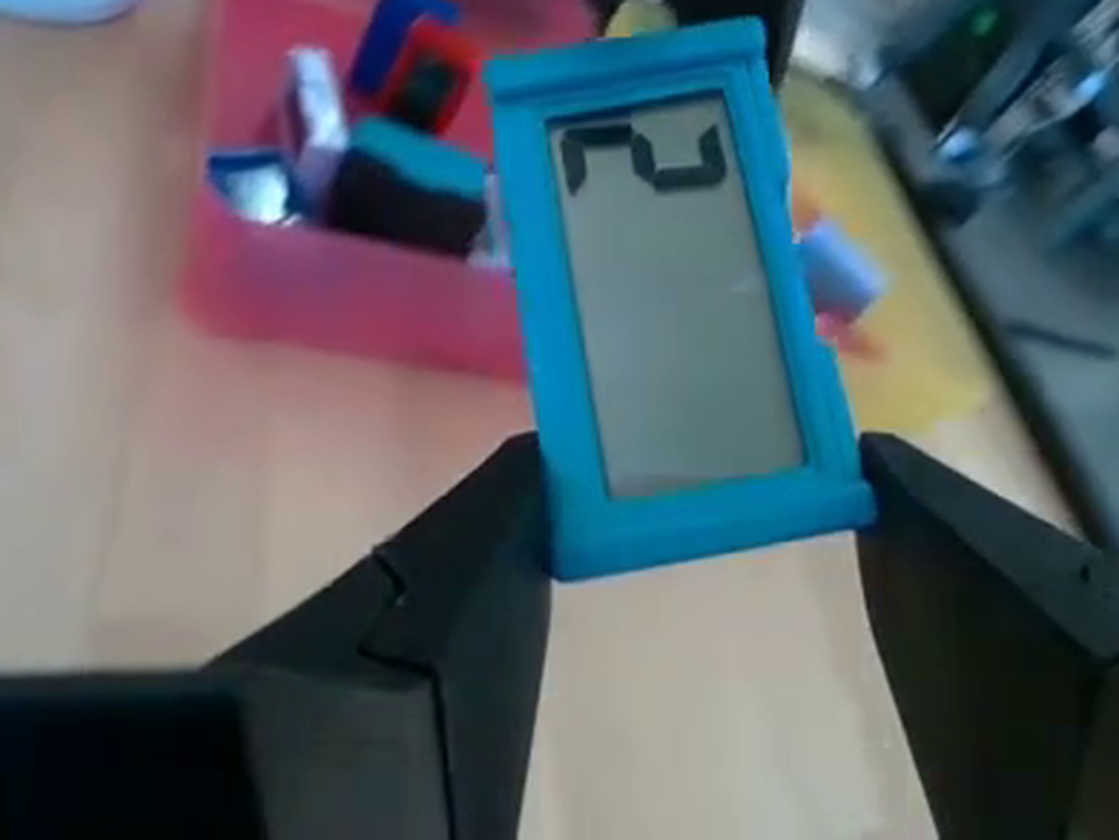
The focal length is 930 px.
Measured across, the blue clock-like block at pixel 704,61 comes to 3 cm.
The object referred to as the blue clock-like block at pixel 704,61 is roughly 6 cm long.
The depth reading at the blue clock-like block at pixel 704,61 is 11 cm.
